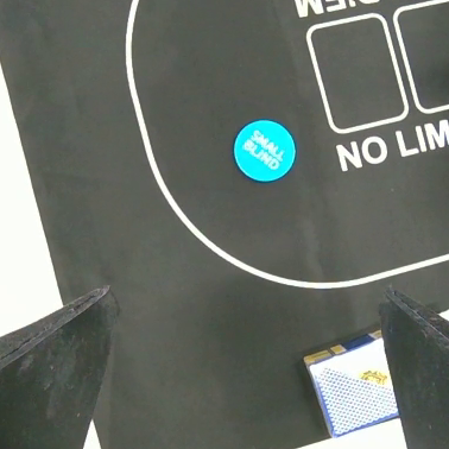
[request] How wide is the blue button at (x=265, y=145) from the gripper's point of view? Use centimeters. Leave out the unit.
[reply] 5.0
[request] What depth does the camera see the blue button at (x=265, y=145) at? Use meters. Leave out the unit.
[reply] 0.384
